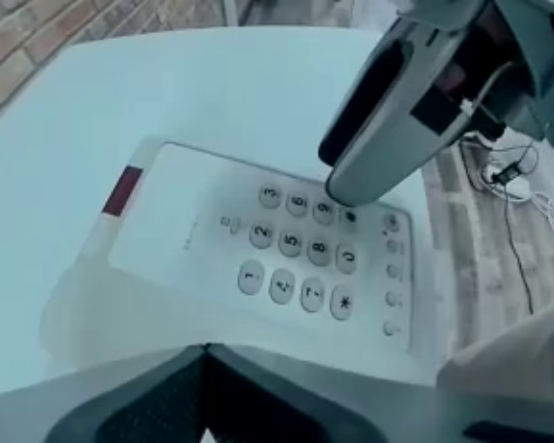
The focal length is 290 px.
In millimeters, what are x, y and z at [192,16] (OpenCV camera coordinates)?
(-319, -882, 1037)

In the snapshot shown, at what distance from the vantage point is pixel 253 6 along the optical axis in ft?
6.91

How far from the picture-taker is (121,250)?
15.0 cm

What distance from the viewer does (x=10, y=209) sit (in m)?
0.25

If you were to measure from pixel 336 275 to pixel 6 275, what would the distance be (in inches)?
12.24

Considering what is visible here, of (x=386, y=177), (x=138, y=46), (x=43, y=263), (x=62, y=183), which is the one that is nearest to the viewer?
(x=386, y=177)

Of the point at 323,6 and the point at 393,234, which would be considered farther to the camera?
the point at 323,6

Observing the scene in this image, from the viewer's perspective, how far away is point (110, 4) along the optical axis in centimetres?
53.6

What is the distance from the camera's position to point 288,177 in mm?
203

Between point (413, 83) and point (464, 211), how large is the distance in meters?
1.39

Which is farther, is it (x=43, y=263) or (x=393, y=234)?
(x=43, y=263)

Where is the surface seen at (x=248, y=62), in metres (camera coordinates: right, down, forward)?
(-0.032, -0.220, 0.370)

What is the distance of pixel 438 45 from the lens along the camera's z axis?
10.4 cm

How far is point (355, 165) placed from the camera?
5.67 inches

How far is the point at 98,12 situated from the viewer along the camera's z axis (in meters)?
0.51

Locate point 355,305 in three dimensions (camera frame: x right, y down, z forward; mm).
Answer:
(47, 49, 172)

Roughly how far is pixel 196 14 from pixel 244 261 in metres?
1.33

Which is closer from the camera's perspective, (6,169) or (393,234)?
(393,234)

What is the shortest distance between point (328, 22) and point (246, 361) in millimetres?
2477

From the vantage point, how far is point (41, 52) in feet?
1.25

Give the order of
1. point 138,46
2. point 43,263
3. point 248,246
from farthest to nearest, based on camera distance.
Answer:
point 138,46 > point 43,263 > point 248,246

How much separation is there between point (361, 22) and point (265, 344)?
1.82m

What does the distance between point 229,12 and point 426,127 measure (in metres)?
1.80
